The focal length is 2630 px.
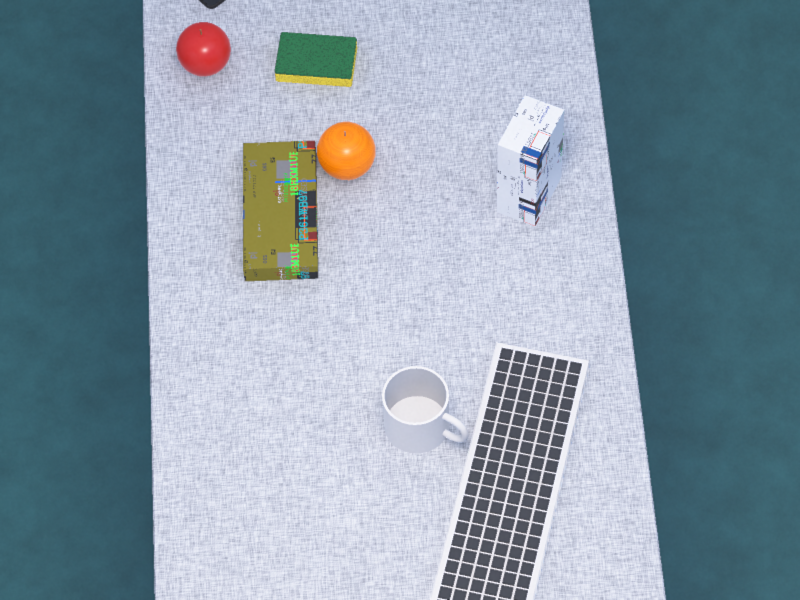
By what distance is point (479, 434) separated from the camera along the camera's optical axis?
348.4 cm

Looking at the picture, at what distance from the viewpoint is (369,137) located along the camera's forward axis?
3678mm

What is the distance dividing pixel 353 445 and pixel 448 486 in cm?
14.1

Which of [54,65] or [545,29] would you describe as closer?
[545,29]

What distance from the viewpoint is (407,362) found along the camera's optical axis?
356.2cm

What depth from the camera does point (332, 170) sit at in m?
3.672

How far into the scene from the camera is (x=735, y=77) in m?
4.783

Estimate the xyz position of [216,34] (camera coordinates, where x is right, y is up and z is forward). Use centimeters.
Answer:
(-26.3, 38.1, 376.8)

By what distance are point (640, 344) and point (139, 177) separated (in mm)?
949

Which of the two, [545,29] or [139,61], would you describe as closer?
[545,29]

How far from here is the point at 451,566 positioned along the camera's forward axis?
3387 mm

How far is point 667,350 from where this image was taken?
4495 millimetres

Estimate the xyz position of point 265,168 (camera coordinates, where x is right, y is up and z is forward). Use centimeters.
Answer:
(-18.9, 18.5, 368.9)

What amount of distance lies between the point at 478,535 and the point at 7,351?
4.533 feet

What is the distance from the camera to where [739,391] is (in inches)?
175.24

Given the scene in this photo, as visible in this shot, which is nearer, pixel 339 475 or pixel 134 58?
pixel 339 475

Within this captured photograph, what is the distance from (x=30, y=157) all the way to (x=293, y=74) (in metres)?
1.082
